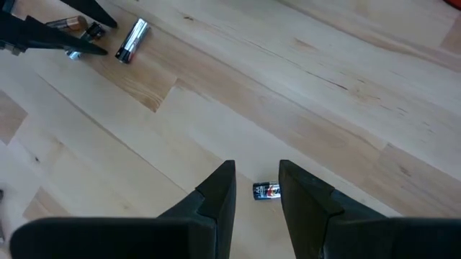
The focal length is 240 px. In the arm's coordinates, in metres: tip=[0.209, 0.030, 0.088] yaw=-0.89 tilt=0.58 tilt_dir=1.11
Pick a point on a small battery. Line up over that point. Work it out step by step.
Small battery: pixel (266, 190)
Where the gripper would land: (275, 171)
Offset right in the image ~ -0.007 m
Offset up in the image ~ -0.015 m
Image right, in the arm's axes = (cos(yaw), sin(yaw)) = (cos(-0.89), sin(-0.89)) = (0.629, -0.777)
Image up, in the arm's axes = (-sin(yaw), cos(yaw)) = (0.777, 0.629)
Move = offset right * image right + offset up * image up = -0.007 * (0.629, -0.777) + (-0.015) * (0.777, 0.629) = (-0.016, -0.004) m
Target = tip + move = (0.209, 0.030) + (-0.016, -0.004) = (0.193, 0.026) m
Distance to move = sqrt((-0.016)**2 + (-0.004)**2) = 0.016 m
Lined up before moving (within 0.02 m)? 0.016 < 0.02, so yes
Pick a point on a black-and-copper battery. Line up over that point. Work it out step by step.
Black-and-copper battery: pixel (138, 32)
Where the gripper would land: (275, 171)
Offset right in the image ~ -0.137 m
Offset up in the image ~ 0.145 m
Image right, in the arm's axes = (cos(yaw), sin(yaw)) = (cos(-0.89), sin(-0.89)) = (0.629, -0.777)
Image up, in the arm's axes = (-sin(yaw), cos(yaw)) = (0.777, 0.629)
Move = offset right * image right + offset up * image up = -0.137 * (0.629, -0.777) + 0.145 * (0.777, 0.629) = (0.026, 0.198) m
Target = tip + move = (0.209, 0.030) + (0.026, 0.198) = (0.235, 0.228) m
Distance to move = sqrt(0.026**2 + 0.198**2) = 0.200 m
Lined up before moving (within 0.02 m)? 0.200 >= 0.02, so no
